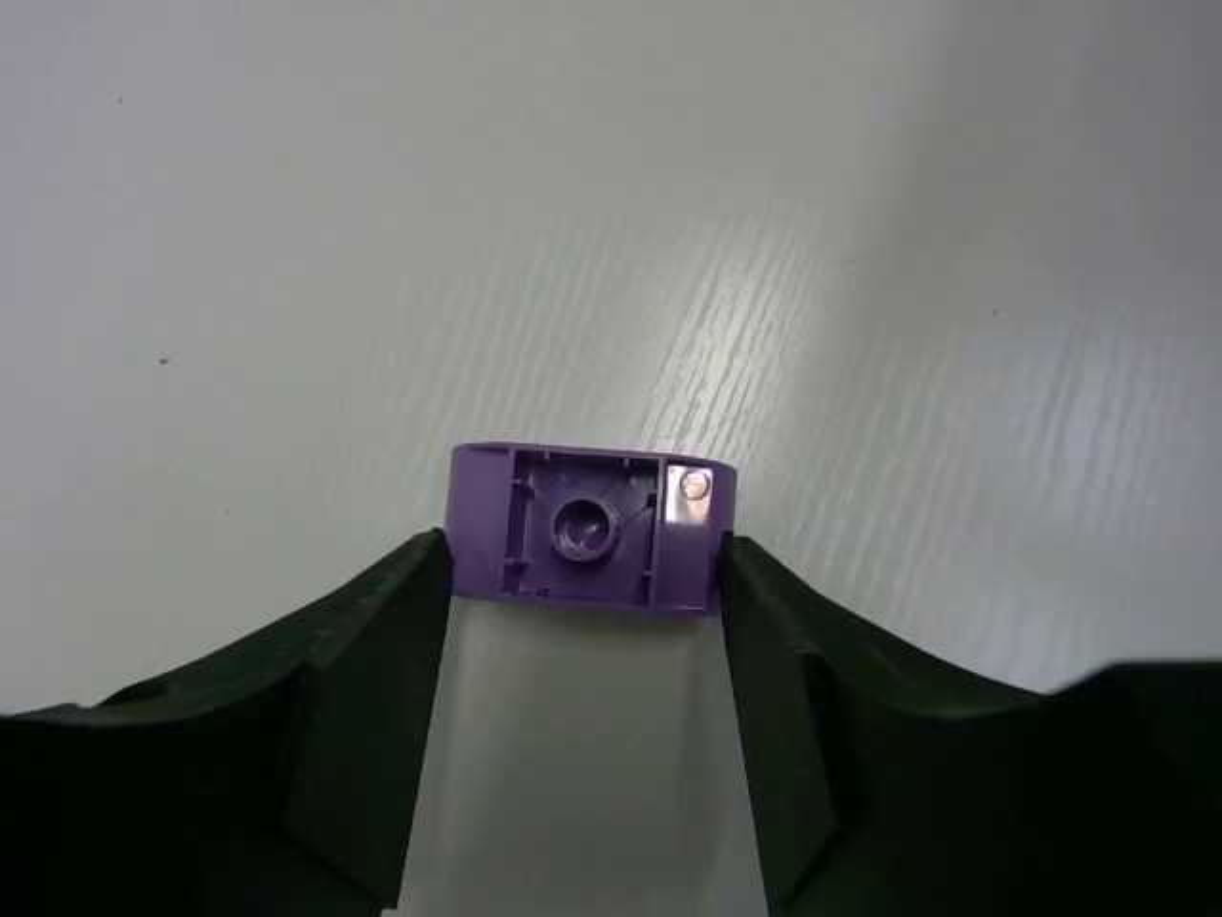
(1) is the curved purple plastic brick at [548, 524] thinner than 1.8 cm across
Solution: no
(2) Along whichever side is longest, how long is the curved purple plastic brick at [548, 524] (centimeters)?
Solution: 5.4
